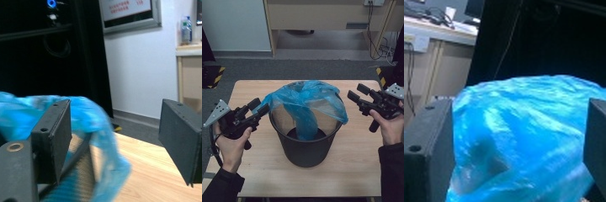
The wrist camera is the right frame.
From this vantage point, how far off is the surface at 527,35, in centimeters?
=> 160.0 cm.
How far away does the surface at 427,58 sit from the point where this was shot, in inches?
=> 65.1 in.
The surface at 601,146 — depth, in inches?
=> 3.8 in.
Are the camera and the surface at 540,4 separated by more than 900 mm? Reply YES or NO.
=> YES.
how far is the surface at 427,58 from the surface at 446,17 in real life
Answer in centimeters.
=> 44.3 cm.
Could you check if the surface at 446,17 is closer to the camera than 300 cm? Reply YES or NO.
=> YES.
